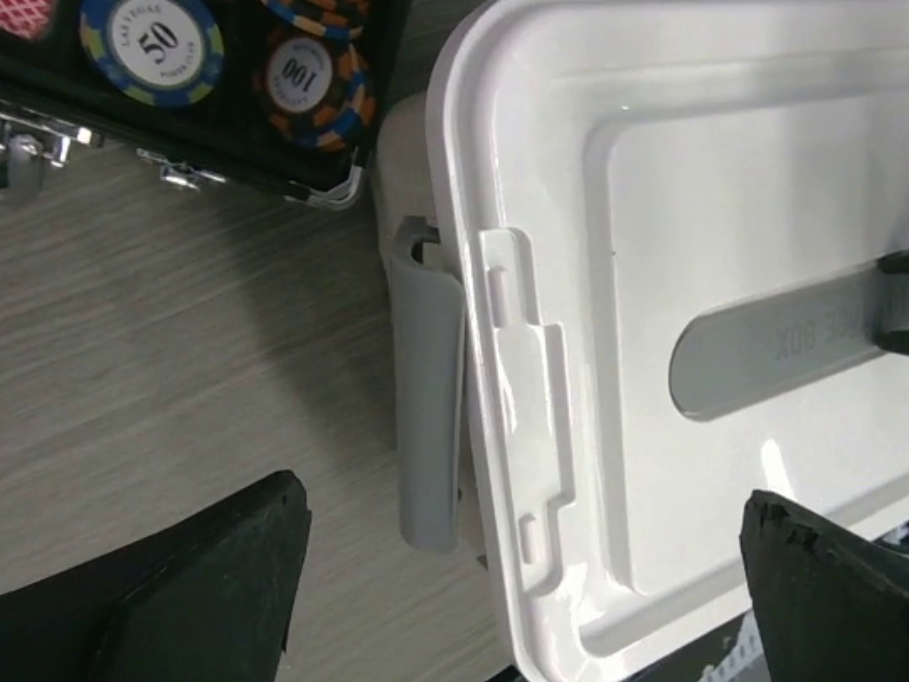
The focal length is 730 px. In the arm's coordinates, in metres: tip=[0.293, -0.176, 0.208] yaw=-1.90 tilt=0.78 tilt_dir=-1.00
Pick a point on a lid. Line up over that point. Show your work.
Lid: pixel (694, 150)
Going straight down, the gripper lands at: (400, 412)
Gap right in the picture ≈ 0.080 m
Gap up in the picture ≈ 0.071 m
Picture right, in the arm's axes = (cos(yaw), sin(yaw)) = (cos(-1.90), sin(-1.90)) = (-0.323, -0.946)
Picture up, in the arm's axes = (-sin(yaw), cos(yaw)) = (0.946, -0.323)
Move = gap right × picture right + gap up × picture up = 0.080 × (-0.323, -0.946) + 0.071 × (0.946, -0.323) = (0.041, -0.099) m
Goal = tip + move = (0.293, -0.176) + (0.041, -0.099) = (0.334, -0.275) m
Distance to move = √(0.041² + (-0.099)²) = 0.107 m
Lined up already (within 0.02 m)? 0.107 ≥ 0.02, so no
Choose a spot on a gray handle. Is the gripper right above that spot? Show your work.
Gray handle: pixel (426, 293)
Going straight down, the gripper lands at: (400, 412)
Gap right in the picture ≈ 0.004 m
Gap up in the picture ≈ 0.034 m
Picture right, in the arm's axes = (cos(yaw), sin(yaw)) = (cos(-1.90), sin(-1.90)) = (-0.323, -0.946)
Picture up, in the arm's axes = (-sin(yaw), cos(yaw)) = (0.946, -0.323)
Move = gap right × picture right + gap up × picture up = 0.004 × (-0.323, -0.946) + 0.034 × (0.946, -0.323) = (0.031, -0.015) m
Goal = tip + move = (0.293, -0.176) + (0.031, -0.015) = (0.324, -0.191) m
Distance to move = √(0.031² + (-0.015)²) = 0.034 m
Lined up (within 0.02 m)? 0.034 ≥ 0.02, so no
